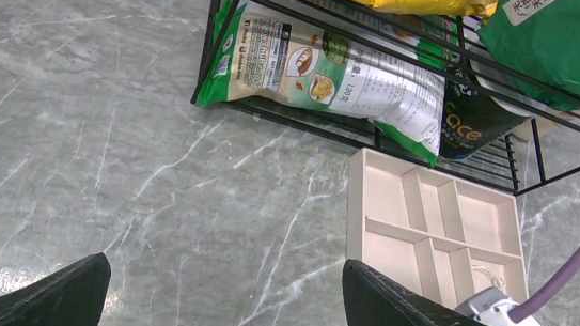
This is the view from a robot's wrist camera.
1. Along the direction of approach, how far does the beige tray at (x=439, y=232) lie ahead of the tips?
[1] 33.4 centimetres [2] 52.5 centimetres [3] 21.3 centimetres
[3] 21.3 centimetres
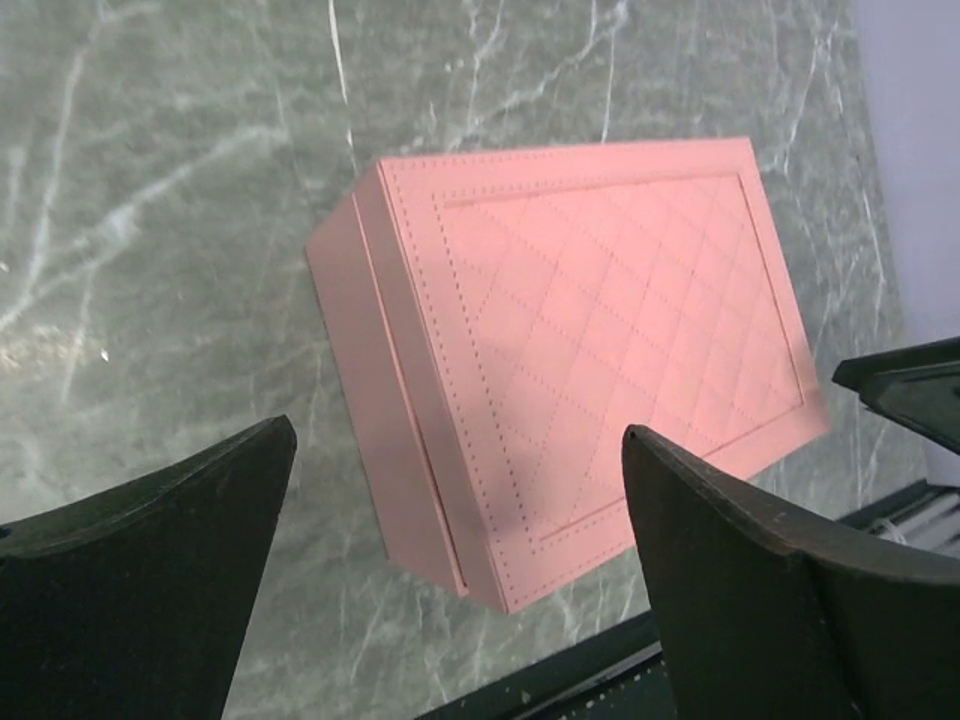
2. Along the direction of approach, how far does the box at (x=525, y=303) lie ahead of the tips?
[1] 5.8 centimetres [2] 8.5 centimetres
[2] 8.5 centimetres
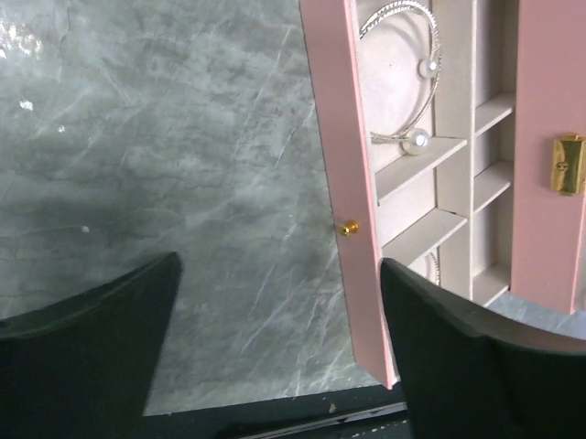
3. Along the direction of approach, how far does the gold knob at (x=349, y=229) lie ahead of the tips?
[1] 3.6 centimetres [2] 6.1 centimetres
[1] 3.6 centimetres
